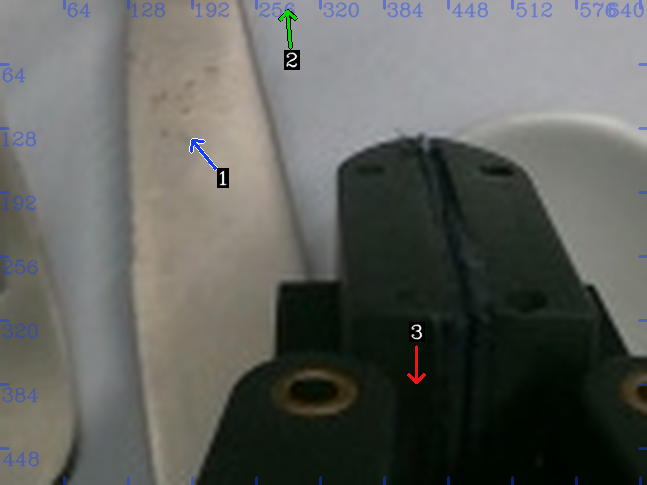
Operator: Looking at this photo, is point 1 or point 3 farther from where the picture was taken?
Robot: Point 1.
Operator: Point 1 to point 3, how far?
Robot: About 5.9 centimetres.
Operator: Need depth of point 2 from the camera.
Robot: About 14.1 centimetres.
